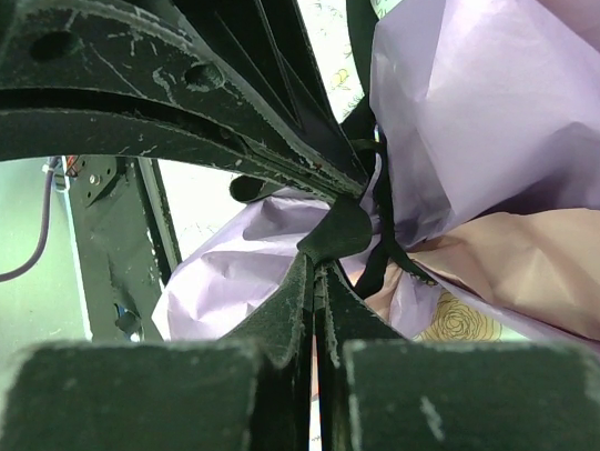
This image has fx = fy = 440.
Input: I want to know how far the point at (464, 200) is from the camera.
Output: 11.8 cm
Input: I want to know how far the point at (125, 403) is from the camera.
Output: 3.2 cm
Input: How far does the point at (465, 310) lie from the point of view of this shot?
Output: 20.5 cm
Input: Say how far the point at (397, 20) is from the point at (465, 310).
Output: 13.8 cm
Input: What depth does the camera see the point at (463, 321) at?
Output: 20.5 cm
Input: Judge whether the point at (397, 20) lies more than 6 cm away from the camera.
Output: yes
